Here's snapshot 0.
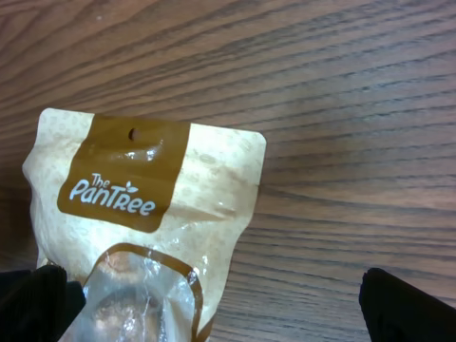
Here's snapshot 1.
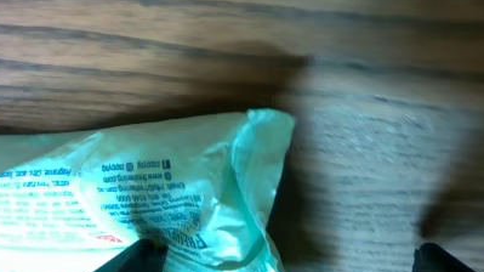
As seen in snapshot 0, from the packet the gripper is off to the right.
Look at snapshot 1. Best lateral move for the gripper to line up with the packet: left.
